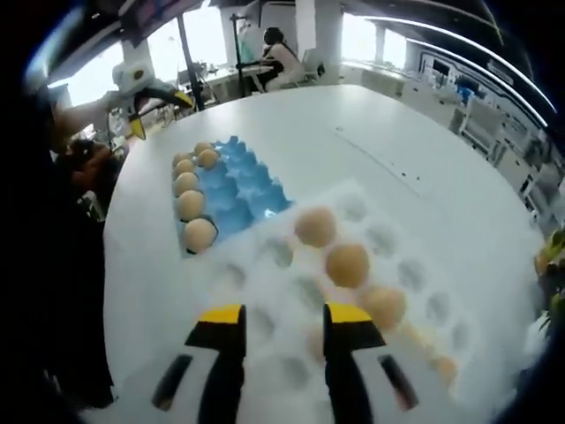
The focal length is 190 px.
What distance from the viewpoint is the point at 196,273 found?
0.165m

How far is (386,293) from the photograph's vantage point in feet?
0.403

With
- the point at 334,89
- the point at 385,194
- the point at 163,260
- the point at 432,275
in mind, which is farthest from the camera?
the point at 334,89

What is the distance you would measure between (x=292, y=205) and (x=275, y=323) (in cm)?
12.9

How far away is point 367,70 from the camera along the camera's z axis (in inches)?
82.16

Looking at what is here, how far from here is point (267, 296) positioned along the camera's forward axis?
5.92 inches

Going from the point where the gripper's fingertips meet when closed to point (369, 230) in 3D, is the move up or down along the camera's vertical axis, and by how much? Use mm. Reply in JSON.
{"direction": "up", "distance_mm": 40}

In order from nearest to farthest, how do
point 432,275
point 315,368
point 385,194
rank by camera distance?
point 315,368 < point 432,275 < point 385,194

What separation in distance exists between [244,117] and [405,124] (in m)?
0.511

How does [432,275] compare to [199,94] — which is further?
[199,94]

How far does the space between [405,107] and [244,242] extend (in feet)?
2.841

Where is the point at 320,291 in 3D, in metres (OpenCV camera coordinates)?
(0.031, 0.064, 0.150)

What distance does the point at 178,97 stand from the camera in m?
0.252

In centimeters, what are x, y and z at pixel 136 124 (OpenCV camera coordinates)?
(-25.2, -15.7, 21.2)

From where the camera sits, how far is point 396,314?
11.0 centimetres

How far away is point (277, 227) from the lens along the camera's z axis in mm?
193

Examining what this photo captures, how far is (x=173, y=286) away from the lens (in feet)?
0.597

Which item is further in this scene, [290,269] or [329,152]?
[329,152]

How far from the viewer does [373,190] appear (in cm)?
26.2

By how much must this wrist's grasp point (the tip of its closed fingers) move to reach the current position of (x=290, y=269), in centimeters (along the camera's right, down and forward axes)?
(-0.6, -0.7, 3.7)

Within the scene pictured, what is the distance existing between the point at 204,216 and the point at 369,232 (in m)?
0.189

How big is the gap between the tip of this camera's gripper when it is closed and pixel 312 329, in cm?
3.8

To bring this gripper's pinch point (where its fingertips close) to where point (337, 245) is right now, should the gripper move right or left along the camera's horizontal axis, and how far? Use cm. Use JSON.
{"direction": "right", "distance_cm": 4.0}

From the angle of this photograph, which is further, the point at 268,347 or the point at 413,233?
the point at 413,233

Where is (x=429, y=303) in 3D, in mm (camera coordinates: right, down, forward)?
(153, 91, 136)

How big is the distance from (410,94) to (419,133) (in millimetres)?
2148

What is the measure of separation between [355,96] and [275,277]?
783mm
